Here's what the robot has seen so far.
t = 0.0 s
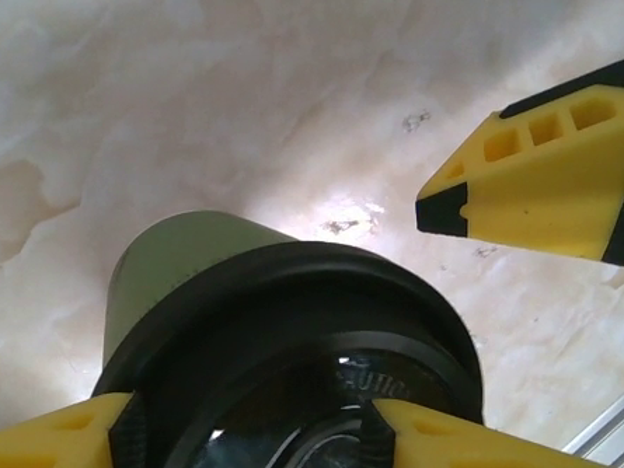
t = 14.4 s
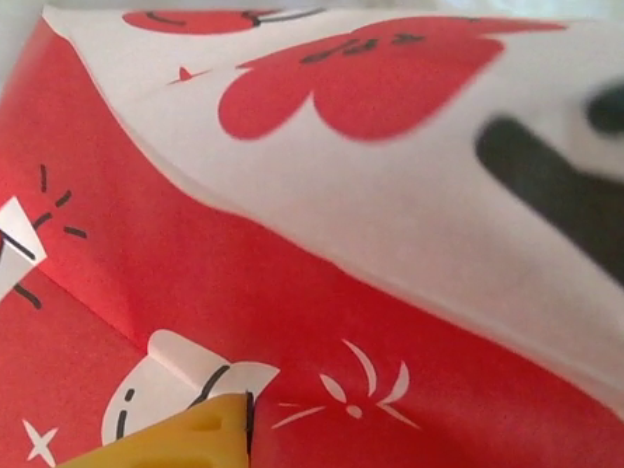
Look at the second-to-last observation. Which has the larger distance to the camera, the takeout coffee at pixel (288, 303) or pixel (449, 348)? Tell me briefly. That would be pixel (449, 348).
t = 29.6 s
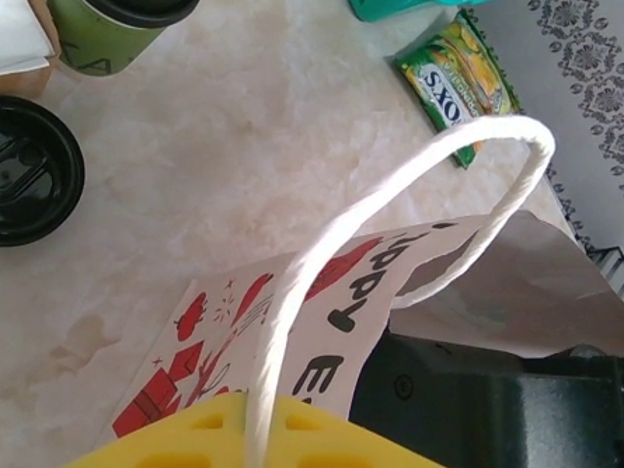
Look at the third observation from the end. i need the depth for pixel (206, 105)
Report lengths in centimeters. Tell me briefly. 19.8 cm or so.
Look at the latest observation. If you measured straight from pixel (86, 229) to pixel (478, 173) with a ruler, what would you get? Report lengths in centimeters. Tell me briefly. About 44.7 cm apart.
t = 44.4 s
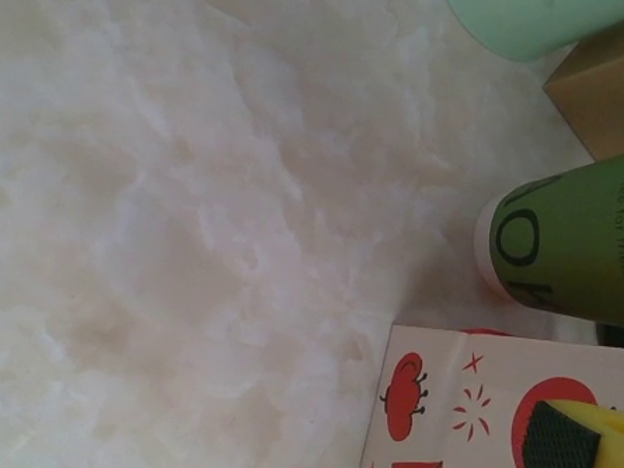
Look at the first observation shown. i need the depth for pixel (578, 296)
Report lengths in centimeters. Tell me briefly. The camera is 30.1 cm from pixel (578, 296).
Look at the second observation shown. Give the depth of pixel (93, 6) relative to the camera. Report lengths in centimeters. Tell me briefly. I'd estimate 22.2 cm.
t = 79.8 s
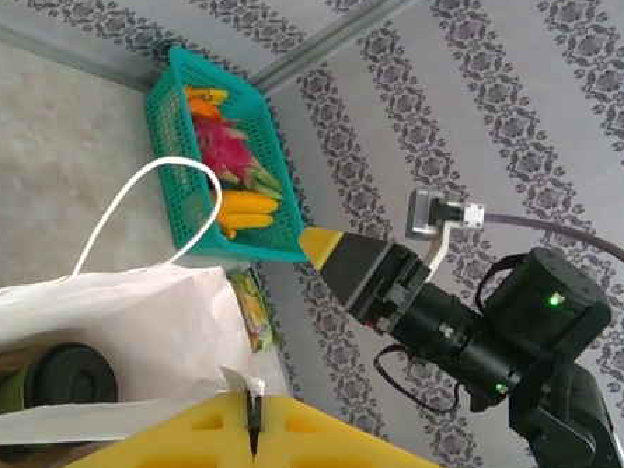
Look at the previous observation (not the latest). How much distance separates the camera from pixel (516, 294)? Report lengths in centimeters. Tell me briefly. It's 28.4 cm away.
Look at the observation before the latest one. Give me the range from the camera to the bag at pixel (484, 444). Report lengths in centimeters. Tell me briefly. It's about 19.6 cm away.
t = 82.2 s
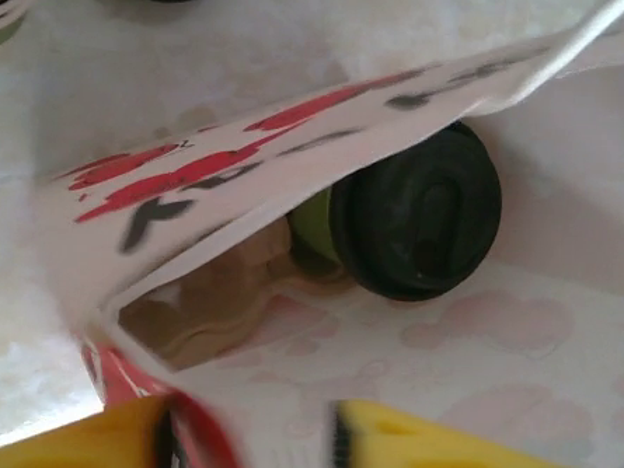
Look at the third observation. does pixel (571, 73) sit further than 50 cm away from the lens yes
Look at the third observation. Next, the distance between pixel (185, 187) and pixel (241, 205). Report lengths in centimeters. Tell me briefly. I'd say 5.0 cm.
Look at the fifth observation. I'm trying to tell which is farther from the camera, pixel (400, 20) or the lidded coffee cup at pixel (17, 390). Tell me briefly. That would be pixel (400, 20).
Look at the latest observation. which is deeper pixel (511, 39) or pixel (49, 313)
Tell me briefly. It's pixel (511, 39).
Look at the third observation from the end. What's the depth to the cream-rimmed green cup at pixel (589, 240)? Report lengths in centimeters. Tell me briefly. It's 23.2 cm away.
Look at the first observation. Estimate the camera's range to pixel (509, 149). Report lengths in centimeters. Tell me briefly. Somewhere near 16.9 cm.
